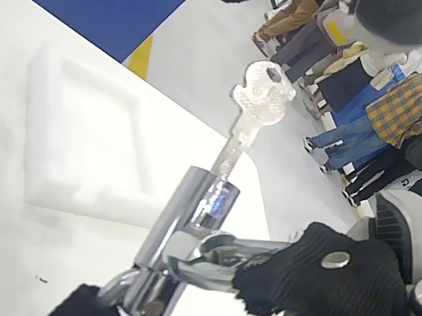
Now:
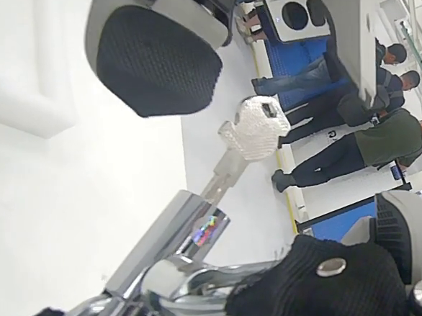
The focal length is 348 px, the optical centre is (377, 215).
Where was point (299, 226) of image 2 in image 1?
hidden
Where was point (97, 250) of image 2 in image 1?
out of view
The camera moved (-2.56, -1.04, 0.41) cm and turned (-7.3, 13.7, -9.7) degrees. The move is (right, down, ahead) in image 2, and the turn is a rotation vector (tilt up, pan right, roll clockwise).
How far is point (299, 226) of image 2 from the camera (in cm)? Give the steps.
Same point in image 1: hidden, so can't triangulate
Depth ≈ 341.4 cm
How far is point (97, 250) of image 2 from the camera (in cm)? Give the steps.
Same point in image 1: out of view, so can't triangulate
Depth ≈ 41.7 cm
